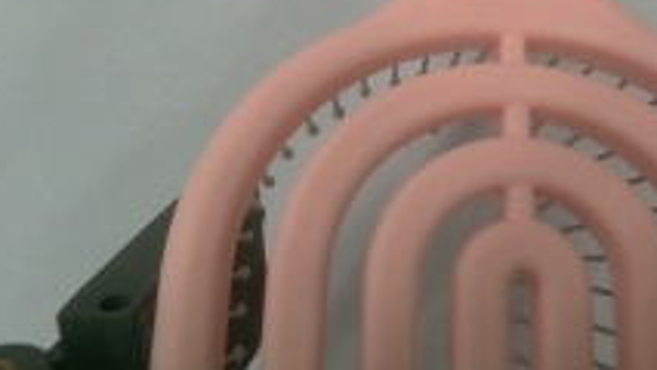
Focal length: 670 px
Q1. Depth of point (507,174) from the viewer?
A1. Around 6.6 cm.

Q2. Report the depth value at point (124,334).
A2. Around 7.3 cm.

Q3. Order point (643,260) and point (32,303) by distance to the camera: which is closest?
A3. Point (643,260).

Q4. From this vantage point, how far off is point (566,356)?
A4. Around 6.0 cm.

Q5. Along the viewing direction, how far away is point (343,303)?
A5. Around 11.9 cm.

